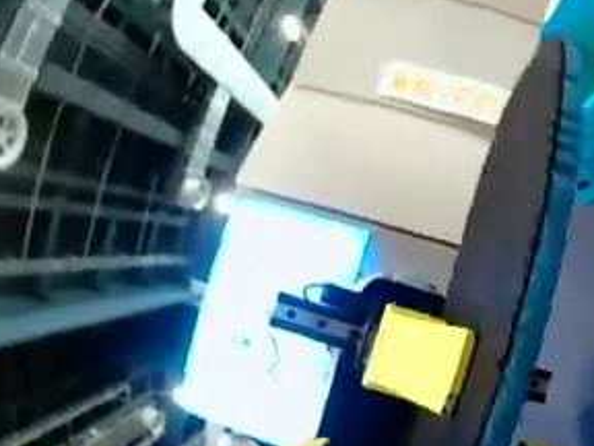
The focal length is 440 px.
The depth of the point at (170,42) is 5.18 m.
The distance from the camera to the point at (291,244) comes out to 1.89 m.
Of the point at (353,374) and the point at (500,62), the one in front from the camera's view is the point at (353,374).
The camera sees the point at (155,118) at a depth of 6.12 m.
